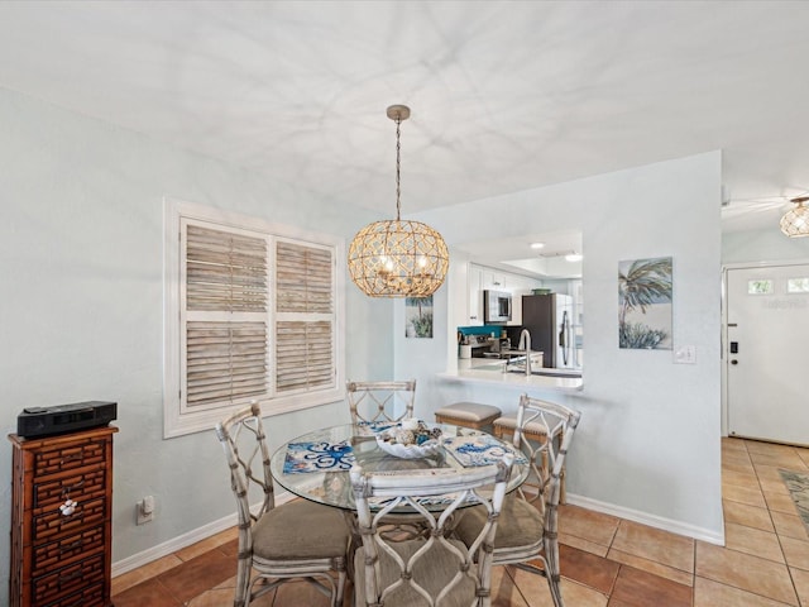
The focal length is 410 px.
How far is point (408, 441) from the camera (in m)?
1.952
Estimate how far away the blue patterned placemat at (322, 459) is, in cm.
202.3
